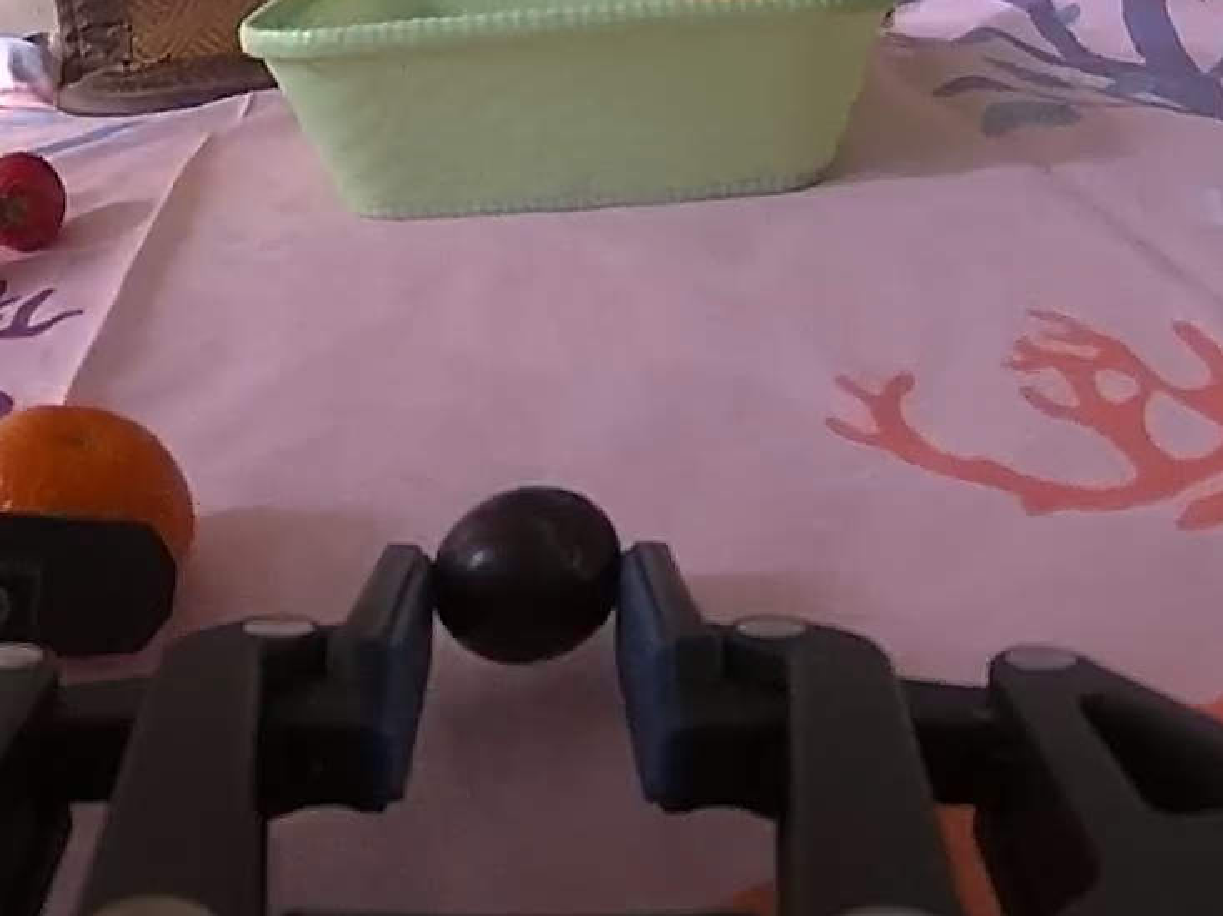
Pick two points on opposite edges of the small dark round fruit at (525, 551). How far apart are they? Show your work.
True span ≈ 2.1 cm
Opposite edges: (525, 488), (525, 663)
Apparent span = 663 - 488 = 175 px
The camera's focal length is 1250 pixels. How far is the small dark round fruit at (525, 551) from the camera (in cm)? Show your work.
Distance = focal length * true span / apparent span = 1250 * 2.1 / 175 = 15.0 cm
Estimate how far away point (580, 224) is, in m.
0.308
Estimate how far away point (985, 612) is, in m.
0.167
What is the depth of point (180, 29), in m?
0.571
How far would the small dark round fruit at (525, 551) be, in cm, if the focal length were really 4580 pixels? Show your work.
Distance = focal length * true span / apparent span = 4580 * 2.1 / 175 = 55.0 cm
